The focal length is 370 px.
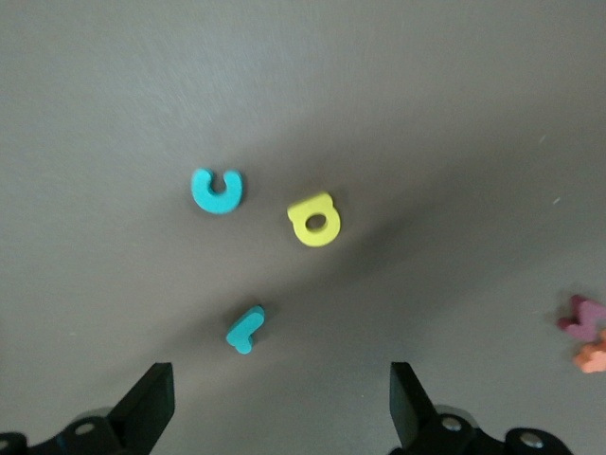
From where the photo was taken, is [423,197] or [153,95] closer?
[153,95]

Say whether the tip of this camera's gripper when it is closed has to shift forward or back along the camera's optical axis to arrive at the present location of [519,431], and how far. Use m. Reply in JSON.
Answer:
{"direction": "back", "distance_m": 0.065}

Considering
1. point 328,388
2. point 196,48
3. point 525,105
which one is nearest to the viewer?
point 196,48

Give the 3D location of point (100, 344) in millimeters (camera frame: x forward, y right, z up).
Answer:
(206, -116, -64)

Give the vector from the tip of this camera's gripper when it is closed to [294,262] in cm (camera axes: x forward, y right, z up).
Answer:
(4.0, 0.4, 4.5)

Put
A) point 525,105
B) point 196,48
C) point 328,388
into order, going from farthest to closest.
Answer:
point 328,388 → point 525,105 → point 196,48

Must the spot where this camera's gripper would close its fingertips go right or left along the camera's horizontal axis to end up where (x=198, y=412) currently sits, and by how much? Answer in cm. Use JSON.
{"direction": "left", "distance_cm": 5.5}

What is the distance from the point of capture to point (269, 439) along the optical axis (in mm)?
231

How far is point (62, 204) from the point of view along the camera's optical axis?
0.18 meters

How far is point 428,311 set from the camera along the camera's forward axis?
219 mm

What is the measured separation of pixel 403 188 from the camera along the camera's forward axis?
0.20 metres

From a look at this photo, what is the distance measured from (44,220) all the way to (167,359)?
0.10 m

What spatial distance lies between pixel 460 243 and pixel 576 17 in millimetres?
127

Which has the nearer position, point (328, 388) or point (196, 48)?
point (196, 48)

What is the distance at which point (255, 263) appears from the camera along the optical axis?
0.20 metres

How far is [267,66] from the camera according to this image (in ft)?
0.58

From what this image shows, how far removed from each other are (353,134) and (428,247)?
7.7 cm

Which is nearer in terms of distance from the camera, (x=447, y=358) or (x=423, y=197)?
(x=423, y=197)

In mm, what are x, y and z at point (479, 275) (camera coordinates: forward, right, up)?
(216, 103, -26)

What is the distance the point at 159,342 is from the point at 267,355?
62 millimetres

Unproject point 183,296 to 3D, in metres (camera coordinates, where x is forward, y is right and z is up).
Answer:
(0.203, -0.068, -0.036)

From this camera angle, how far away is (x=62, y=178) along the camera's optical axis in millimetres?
182

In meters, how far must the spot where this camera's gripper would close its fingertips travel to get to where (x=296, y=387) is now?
0.07

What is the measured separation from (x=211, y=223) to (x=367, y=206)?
8.4 centimetres

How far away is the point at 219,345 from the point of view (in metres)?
0.21

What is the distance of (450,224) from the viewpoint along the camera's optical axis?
0.21 metres

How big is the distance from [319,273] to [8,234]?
0.534 ft
